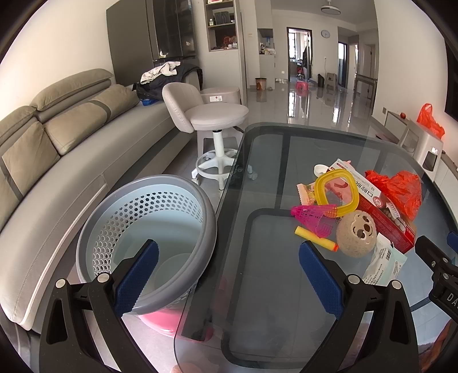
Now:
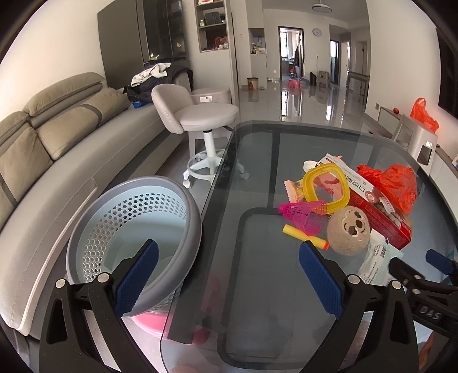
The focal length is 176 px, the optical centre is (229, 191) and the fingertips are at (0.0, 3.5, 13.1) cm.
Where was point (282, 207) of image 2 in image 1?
[295, 209]
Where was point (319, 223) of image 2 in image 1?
[328, 225]
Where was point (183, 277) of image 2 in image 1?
[199, 275]
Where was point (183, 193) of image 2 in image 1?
[198, 192]
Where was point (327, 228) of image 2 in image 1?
[337, 230]
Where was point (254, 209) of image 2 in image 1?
[262, 210]
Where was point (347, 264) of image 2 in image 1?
[354, 266]
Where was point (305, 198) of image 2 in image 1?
[317, 202]
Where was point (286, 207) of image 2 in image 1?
[299, 209]
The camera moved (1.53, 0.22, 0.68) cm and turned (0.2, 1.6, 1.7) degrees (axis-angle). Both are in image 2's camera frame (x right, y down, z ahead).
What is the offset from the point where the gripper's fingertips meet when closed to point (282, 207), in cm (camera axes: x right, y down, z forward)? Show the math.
Same point in image 1: (295, 209)
Lens distortion: small
Without the rotation = (295, 209) rotated by (-0.2, -1.6, -1.7) degrees = (290, 208)
Parallax in x = 290 − 282 = 8 px, too small to triangulate
Depth ≈ 24.8 cm
Right of the camera ≈ 7.8 cm
Down from the camera ≈ 2.3 cm
From the fingertips = (right, down, depth) − fingertips = (7.8, 2.3, 24.8) − (0.0, 3.5, 13.1) = (7.8, -1.2, 11.7) cm
Is that point where the fingertips would close? no
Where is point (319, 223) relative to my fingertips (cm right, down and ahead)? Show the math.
Same point in image 1: (328, 225)
Lens distortion: too large to triangulate
Depth ≈ 21.4 cm
Right of the camera ≈ 12.3 cm
Down from the camera ≈ 4.2 cm
From the fingertips = (right, down, depth) − fingertips = (12.3, 4.2, 21.4) − (0.0, 3.5, 13.1) = (12.3, 0.7, 8.3) cm
Is that point where the fingertips would close? no
